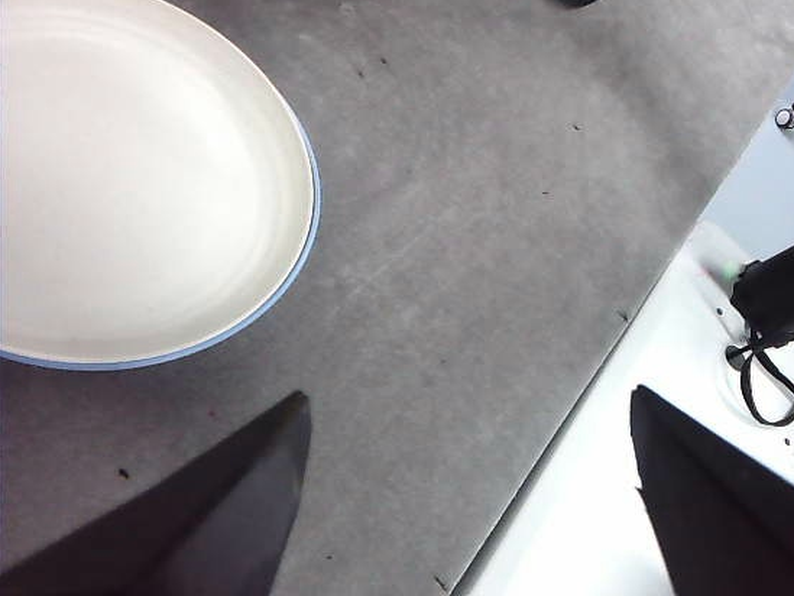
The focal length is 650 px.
what is distance of the white plate at (161, 182) to the camera
A. 9.5 cm
B. 33.9 cm
C. 14.6 cm
D. 22.2 cm
B.
Estimate how far the white plate at (161, 182) sits to the left or right of the gripper tips.
A. 16.1 cm to the right
B. 16.1 cm to the left
B.
